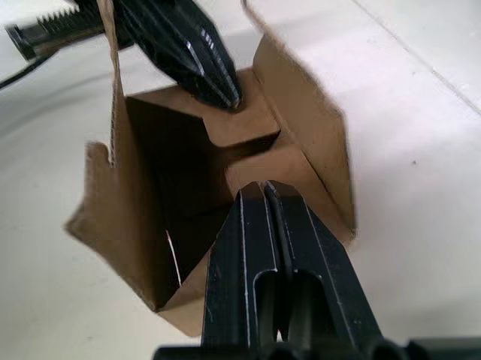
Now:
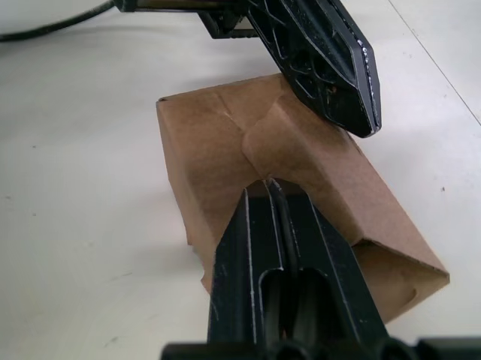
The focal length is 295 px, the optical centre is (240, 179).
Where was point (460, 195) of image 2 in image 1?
[434, 165]
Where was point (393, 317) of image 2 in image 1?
hidden
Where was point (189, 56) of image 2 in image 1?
hidden
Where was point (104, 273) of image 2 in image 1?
[84, 279]
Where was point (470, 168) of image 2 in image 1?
[446, 136]
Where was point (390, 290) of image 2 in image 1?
hidden
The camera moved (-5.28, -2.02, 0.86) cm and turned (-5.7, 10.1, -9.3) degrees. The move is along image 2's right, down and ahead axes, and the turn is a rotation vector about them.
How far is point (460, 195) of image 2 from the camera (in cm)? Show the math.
In image 1: (434, 165)
Lens distortion: small
Without the rotation = (434, 165) rotated by (5.7, -10.1, 9.3) degrees = (369, 163)
Disparity in x = 369 - 460 = -91 px
Pixels from centre = 369 - 240 = 129 px
Depth = (focal length * move right - pixels from centre * move ahead) / disparity = (295 * (-5.28) - 129 * 0.86) / (-91) = (-1557.6 - 110.94) / (-91) = -1668.54 / (-91) = 18.3 cm
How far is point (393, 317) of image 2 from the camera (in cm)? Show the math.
In image 1: hidden, so can't triangulate
Depth: about 9.7 cm
